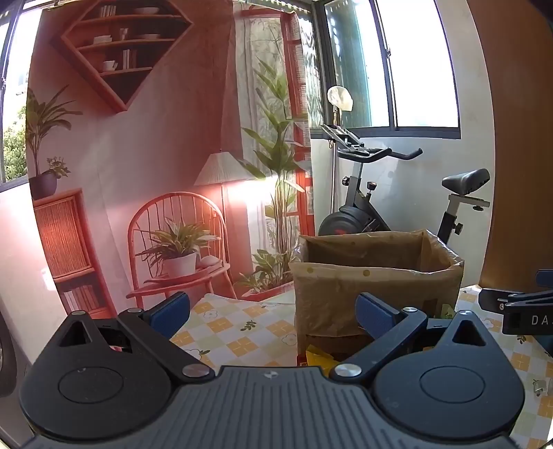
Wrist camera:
How far into the scene is the spot at pixel 207,238, counting from the camera, in inches? Roughly is fine.

40 inches

How far into the scene is the spot at pixel 128,260, counting from the camera, in inches? Roughly is fine.

33 inches

How far into the scene is the spot at pixel 101,72, counting from the camera, in inches? Roughly is fine.

25 inches

How far into the scene is the spot at pixel 338,137, counting from the camera, in inches? Roughly is fine.

51 inches

